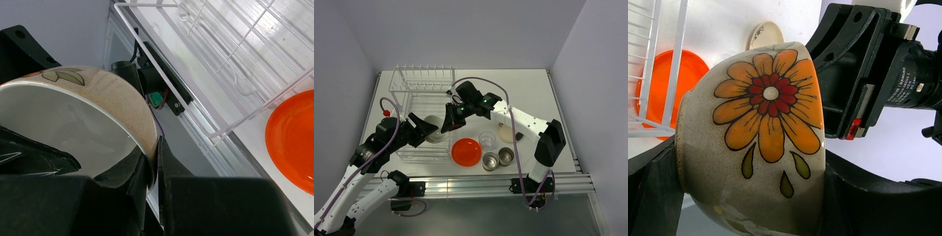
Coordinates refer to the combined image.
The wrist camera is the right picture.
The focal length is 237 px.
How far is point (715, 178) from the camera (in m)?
0.092
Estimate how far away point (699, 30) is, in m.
0.420
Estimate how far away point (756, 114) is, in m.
0.095
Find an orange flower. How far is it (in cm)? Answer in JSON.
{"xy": [768, 102], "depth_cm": 9.6}
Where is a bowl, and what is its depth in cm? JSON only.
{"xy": [759, 153], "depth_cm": 9.0}
